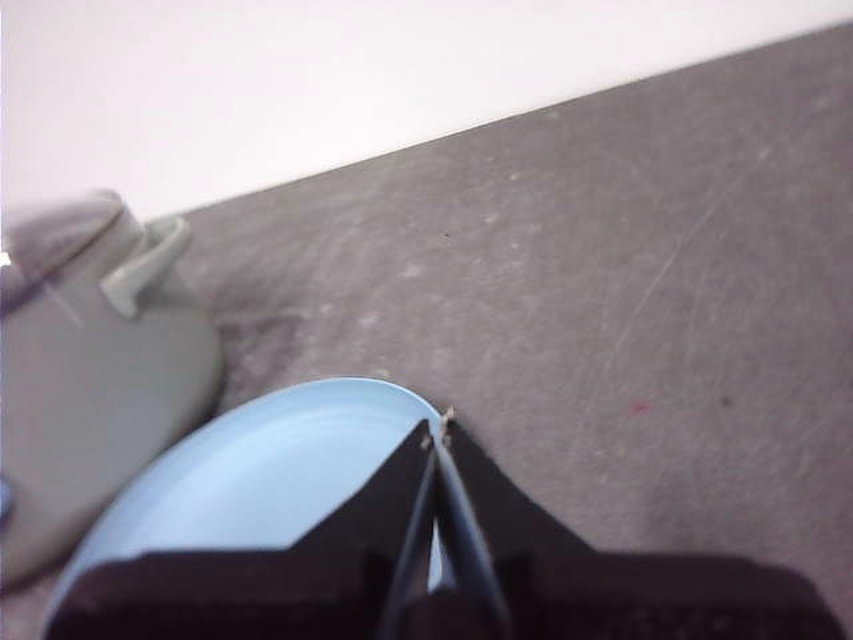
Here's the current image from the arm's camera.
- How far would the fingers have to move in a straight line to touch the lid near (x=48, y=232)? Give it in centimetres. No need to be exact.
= 42
